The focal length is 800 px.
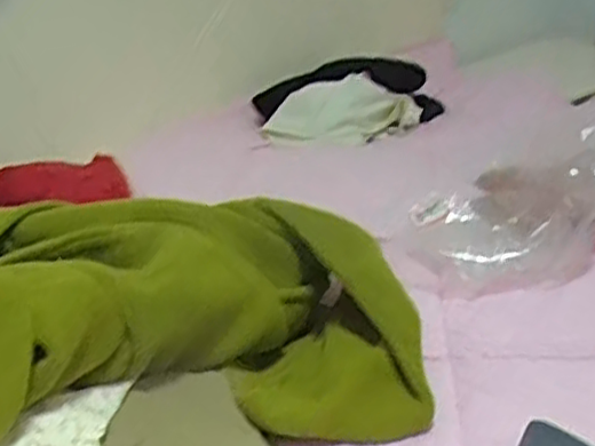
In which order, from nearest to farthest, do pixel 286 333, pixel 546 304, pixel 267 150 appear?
pixel 286 333 < pixel 546 304 < pixel 267 150

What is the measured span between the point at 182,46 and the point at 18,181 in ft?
1.631

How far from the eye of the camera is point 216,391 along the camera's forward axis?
0.717m

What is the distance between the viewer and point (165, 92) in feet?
5.158

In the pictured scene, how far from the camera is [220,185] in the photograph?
1.600 m

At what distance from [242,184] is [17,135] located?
1.462 ft

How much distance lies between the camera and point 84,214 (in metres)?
0.822

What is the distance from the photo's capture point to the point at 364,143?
1.499 meters

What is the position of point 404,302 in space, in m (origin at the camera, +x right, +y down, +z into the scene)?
(0.104, 0.077, 0.768)

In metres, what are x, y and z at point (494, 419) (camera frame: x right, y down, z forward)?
(0.190, 0.189, 0.761)

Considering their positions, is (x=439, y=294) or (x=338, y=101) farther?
(x=338, y=101)

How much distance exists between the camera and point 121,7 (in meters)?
1.540

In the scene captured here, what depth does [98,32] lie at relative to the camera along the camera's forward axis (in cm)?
155.1

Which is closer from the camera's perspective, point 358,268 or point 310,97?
point 358,268

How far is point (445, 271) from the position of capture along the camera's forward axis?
0.915m

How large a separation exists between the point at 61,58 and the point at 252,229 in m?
0.909

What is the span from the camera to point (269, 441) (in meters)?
0.708

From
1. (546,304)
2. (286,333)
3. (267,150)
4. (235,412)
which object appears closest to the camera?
(235,412)

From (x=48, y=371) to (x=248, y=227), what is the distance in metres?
0.274

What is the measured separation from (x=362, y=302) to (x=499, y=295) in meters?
0.216

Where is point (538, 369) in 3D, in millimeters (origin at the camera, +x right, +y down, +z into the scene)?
(247, 151, 808)

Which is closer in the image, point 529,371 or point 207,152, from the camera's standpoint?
point 529,371

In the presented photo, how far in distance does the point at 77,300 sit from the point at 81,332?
2.6 cm
